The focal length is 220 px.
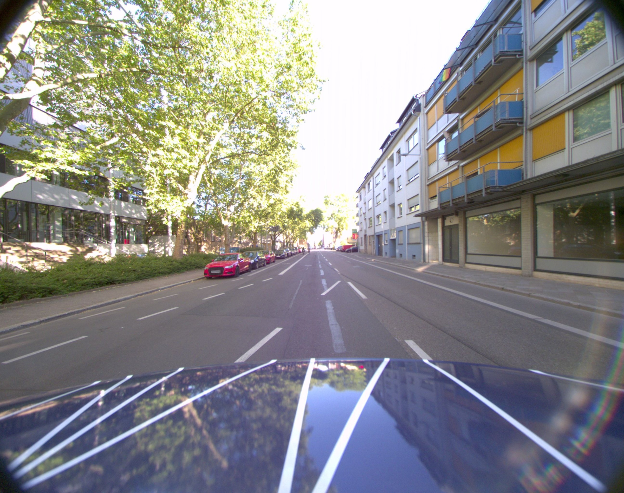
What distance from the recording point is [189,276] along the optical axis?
13.5 meters

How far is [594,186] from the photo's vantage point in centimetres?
687

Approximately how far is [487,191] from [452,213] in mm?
4840

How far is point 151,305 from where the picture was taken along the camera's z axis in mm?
7138

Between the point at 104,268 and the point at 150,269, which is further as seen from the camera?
the point at 150,269

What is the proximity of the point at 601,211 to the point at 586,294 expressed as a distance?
11.1m

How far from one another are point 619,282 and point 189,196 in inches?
786

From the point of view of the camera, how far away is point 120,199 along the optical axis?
24.5 m

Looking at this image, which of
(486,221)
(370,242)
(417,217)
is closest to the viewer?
(486,221)

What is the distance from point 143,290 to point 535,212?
16.5m

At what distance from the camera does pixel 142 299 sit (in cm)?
830

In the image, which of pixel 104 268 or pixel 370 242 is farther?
pixel 370 242

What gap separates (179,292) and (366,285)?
801 cm

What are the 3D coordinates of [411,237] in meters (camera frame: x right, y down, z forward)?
(9.06, -1.02, 20.16)

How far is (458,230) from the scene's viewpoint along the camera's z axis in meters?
13.5

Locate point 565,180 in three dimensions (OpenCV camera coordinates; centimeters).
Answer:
(793, -213, 688)

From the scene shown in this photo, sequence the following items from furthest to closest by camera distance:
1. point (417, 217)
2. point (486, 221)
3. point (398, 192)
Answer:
1. point (398, 192)
2. point (417, 217)
3. point (486, 221)

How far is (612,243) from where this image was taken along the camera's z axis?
41.6 ft

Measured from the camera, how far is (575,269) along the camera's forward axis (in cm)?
742

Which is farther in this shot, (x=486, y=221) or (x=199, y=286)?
(x=486, y=221)

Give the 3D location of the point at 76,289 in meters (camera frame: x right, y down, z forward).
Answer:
(-8.74, 1.51, 8.09)

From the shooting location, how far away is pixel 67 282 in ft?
26.4

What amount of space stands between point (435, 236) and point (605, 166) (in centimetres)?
1120
